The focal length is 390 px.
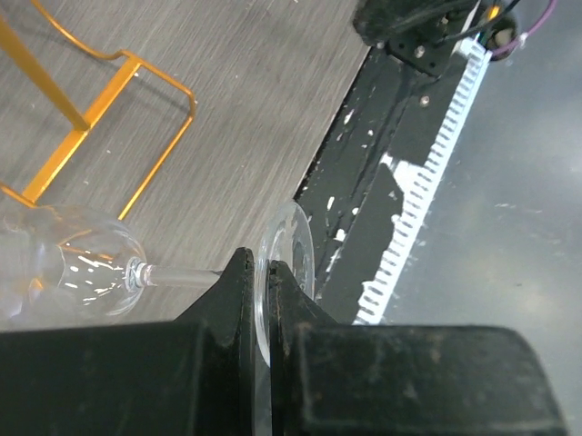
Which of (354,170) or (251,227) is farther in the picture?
(354,170)

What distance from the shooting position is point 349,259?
0.391 metres

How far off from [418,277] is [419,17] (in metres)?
0.298

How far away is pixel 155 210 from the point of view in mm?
359

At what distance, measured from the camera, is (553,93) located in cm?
47.6

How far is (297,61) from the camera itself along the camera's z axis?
1.347ft

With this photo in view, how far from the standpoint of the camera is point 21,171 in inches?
13.28

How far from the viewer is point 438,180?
1.398 feet

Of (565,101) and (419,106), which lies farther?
(565,101)

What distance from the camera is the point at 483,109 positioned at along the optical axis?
452 mm

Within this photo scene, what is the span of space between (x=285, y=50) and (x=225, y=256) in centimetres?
22.3

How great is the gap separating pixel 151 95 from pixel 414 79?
279mm

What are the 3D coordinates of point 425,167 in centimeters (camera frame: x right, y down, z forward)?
(14.2, -5.4, 42.5)

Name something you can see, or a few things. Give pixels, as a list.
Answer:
- clear wine glass (44, 272)

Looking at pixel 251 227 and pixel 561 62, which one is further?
pixel 561 62

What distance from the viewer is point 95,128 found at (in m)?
0.356

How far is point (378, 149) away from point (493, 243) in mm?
161

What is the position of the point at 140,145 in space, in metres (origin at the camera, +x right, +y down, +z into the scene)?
(-0.142, -0.068, 0.363)
